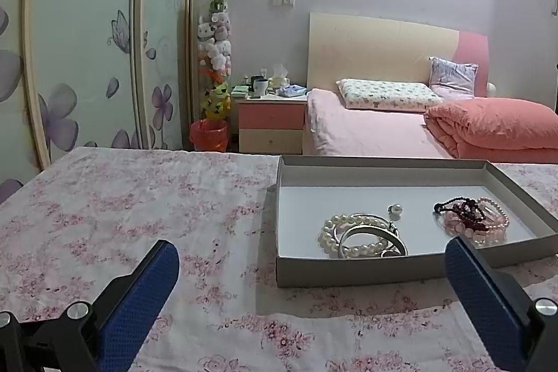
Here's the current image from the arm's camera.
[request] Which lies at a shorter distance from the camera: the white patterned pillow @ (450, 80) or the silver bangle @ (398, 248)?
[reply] The silver bangle
